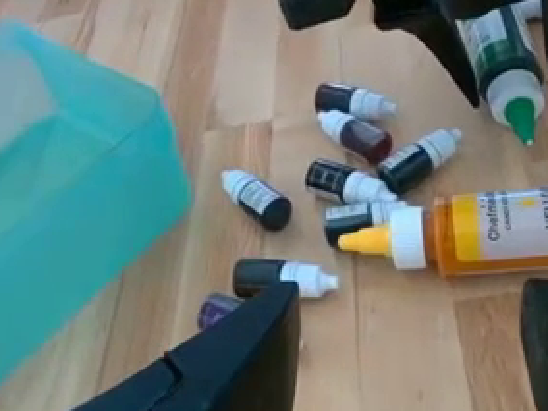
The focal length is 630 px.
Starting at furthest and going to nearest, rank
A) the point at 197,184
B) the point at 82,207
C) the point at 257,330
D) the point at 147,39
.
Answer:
the point at 147,39 > the point at 197,184 > the point at 82,207 > the point at 257,330

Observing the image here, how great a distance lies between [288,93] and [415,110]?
8.6cm

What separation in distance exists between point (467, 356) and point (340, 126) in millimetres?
145

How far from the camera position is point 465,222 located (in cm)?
25.4

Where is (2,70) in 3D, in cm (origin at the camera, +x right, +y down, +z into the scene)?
(-17.2, -8.7, 42.6)

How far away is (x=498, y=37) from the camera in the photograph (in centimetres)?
30.6

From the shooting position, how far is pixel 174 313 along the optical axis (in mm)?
310

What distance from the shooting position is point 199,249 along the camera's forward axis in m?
0.33

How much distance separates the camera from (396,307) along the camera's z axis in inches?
10.77

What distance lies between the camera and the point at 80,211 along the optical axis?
0.30 m

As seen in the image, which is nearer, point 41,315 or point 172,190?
point 41,315

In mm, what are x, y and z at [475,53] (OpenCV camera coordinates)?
(105, -79, 313)

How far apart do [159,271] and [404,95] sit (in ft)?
0.56

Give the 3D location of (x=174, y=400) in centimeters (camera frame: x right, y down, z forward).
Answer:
(-1.0, 2.0, 6.7)

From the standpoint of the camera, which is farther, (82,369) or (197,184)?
(197,184)

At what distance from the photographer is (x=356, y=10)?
0.44 metres

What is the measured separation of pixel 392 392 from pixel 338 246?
76 mm

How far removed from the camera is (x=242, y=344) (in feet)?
0.26

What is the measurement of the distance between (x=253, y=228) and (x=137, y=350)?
81 millimetres

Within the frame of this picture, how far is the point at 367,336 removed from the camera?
269 mm

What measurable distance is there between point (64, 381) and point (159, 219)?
0.297ft

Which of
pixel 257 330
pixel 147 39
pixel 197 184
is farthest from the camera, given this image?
pixel 147 39
